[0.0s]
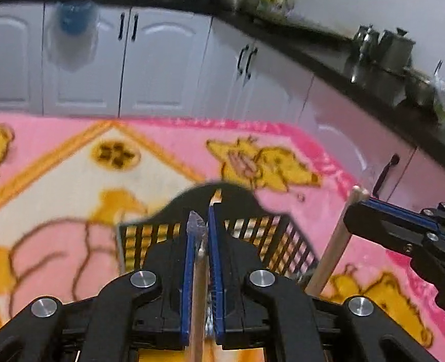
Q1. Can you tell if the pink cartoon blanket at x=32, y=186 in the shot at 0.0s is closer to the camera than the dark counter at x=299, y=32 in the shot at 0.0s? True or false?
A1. True.

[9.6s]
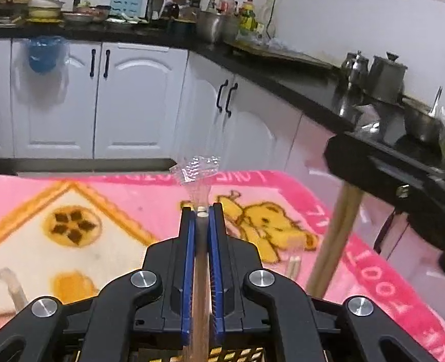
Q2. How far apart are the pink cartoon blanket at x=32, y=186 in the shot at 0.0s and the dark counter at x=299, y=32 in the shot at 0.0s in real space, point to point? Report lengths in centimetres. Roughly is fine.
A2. 110

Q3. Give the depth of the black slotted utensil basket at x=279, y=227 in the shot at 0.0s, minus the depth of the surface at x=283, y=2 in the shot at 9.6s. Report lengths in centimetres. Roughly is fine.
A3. -125

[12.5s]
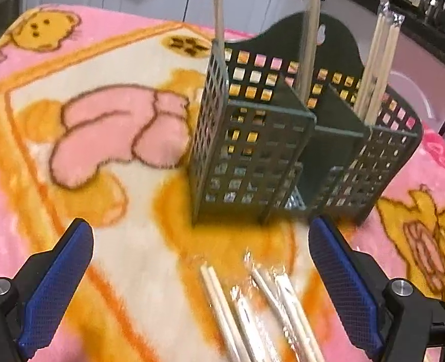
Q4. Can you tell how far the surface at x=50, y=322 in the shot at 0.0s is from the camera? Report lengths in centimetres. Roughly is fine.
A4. 6

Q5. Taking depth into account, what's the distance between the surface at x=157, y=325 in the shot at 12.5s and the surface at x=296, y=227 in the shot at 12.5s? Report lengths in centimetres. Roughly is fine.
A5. 15

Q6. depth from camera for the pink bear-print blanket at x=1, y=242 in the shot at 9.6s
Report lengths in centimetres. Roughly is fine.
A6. 36

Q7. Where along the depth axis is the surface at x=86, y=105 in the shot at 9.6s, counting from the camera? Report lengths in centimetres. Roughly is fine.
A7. 132

